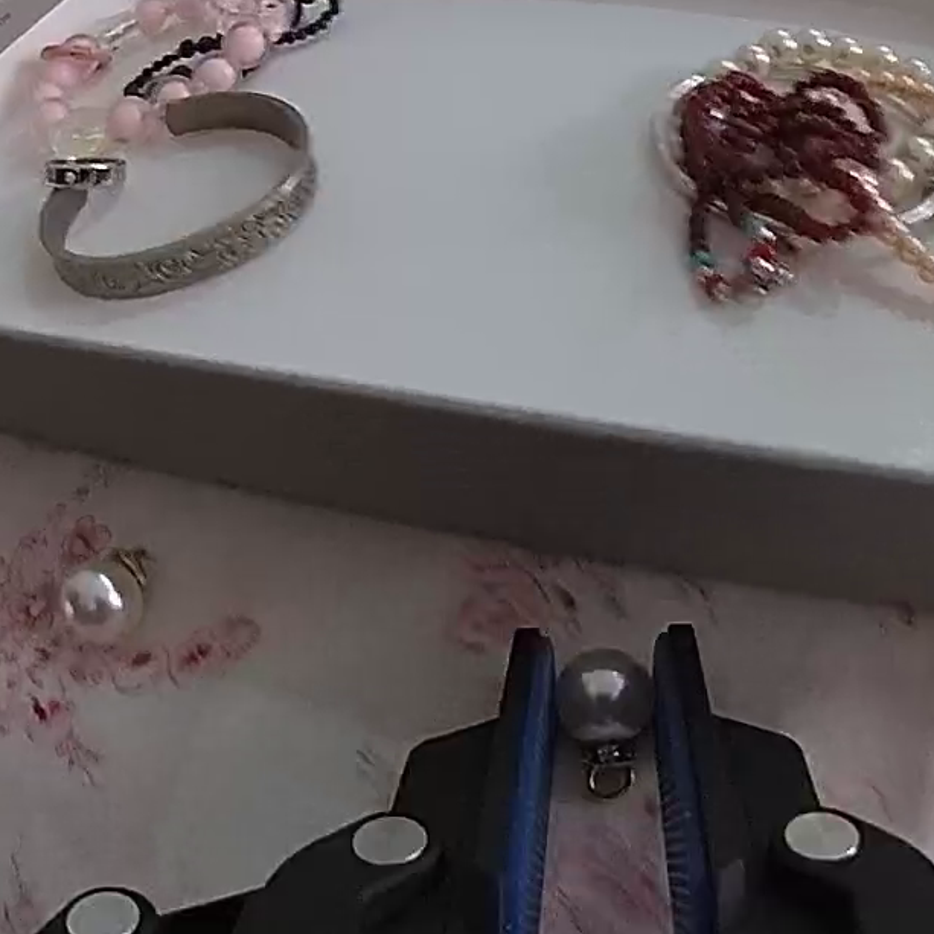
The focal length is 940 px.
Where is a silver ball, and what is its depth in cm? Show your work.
Location: (602, 695)
Opposite edges: (599, 649), (608, 744)
Size in the image = √((608 − 599)² + (744 − 649)²) = 95 px
True size ≈ 1.3 cm
Depth = focal length × true size / size in the image = 940 × 1.3 / 95 = 12.9 cm
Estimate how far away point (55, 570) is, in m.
0.140
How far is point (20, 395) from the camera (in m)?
0.141
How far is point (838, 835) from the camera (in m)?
0.077
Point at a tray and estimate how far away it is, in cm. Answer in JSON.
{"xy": [483, 337], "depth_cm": 17.1}
